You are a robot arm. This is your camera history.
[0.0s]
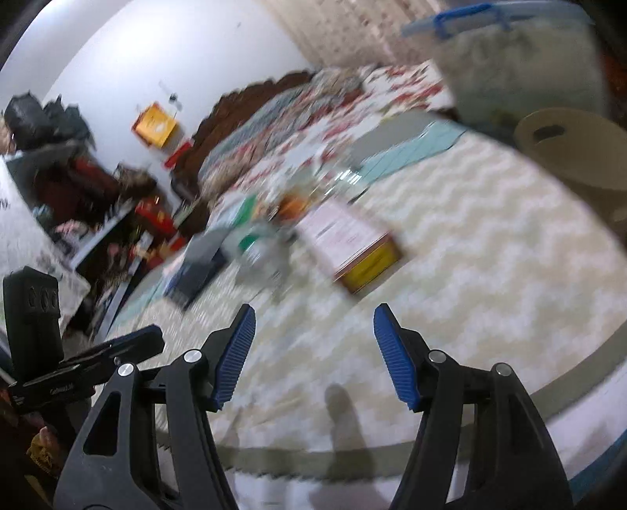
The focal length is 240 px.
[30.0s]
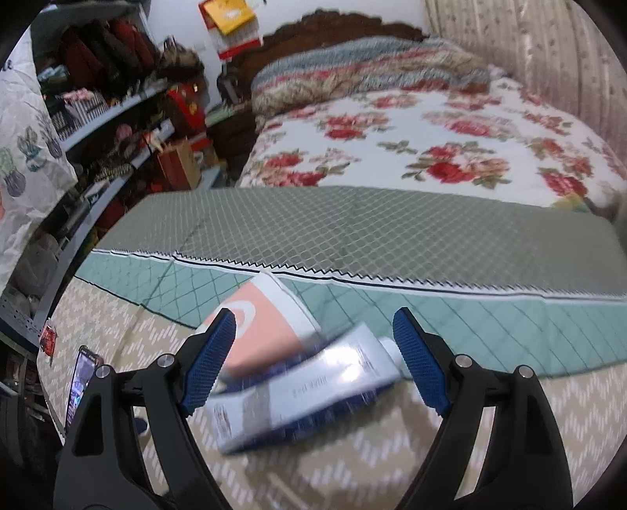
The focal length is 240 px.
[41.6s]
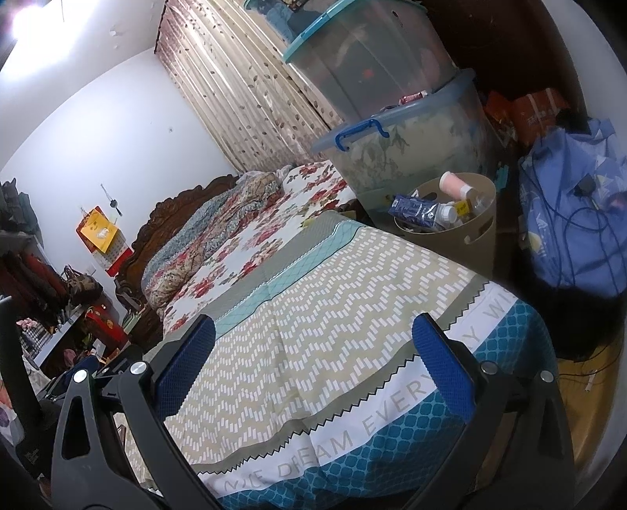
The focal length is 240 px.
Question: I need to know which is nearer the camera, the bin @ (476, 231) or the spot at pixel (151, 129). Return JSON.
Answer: {"result": "bin @ (476, 231)"}

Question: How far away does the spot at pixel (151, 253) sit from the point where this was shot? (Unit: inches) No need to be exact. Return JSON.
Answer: {"result_in": 80}

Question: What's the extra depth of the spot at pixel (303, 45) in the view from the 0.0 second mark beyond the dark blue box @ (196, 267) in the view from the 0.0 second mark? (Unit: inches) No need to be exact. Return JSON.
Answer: {"result_in": 55}

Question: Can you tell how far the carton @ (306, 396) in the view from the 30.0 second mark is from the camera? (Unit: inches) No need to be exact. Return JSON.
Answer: {"result_in": 5}

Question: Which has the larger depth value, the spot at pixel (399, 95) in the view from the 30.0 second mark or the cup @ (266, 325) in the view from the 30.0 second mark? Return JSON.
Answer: {"result": "spot at pixel (399, 95) in the view from the 30.0 second mark"}

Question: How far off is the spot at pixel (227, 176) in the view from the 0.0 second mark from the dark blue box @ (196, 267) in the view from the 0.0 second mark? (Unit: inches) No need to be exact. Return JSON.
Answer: {"result_in": 47}

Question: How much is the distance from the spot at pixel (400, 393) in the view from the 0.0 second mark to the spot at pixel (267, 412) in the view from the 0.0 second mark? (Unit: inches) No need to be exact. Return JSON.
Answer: {"result_in": 5}

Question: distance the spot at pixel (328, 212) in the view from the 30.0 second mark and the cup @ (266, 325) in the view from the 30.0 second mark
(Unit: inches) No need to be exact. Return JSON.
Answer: {"result_in": 7}

